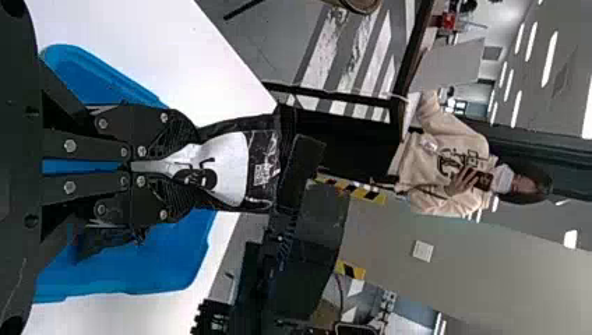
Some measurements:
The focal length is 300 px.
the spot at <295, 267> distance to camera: 0.5 ft
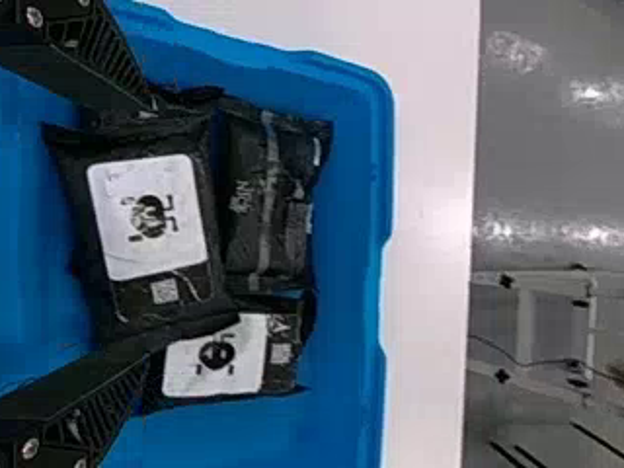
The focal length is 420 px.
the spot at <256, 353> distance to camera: 1.0 ft
